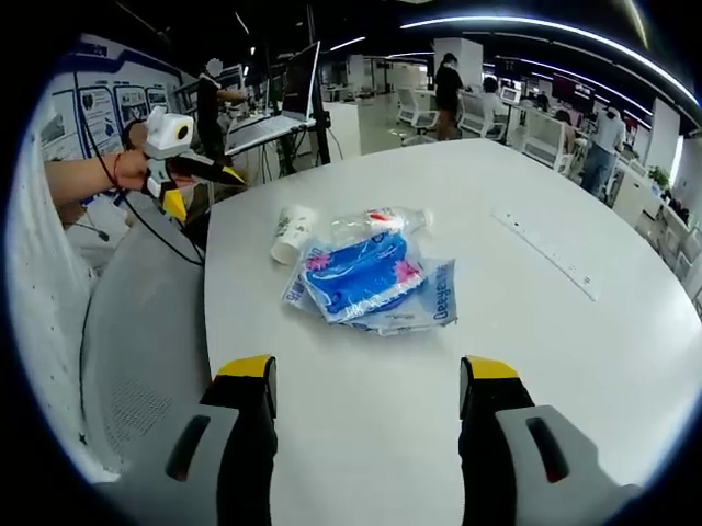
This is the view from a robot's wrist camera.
1. How distant is the paper cup at (290, 233) from the long white power strip at (551, 253)? No need to be exact.
Approx. 48cm.
2. Is the long white power strip at (551, 253) further away from the camera than the spot at pixel (450, 117)?
No.
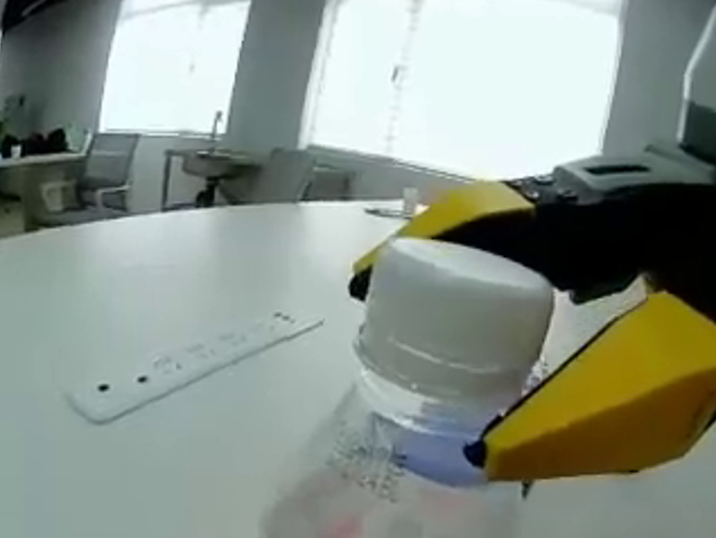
3. How distant is the spot at pixel (317, 374) from the white screw cap at (459, 308)? No need to be exact.
Approx. 35cm.
4. Is the long white power strip at (193, 362) further away from the camera than the white screw cap at (459, 308)?
Yes.
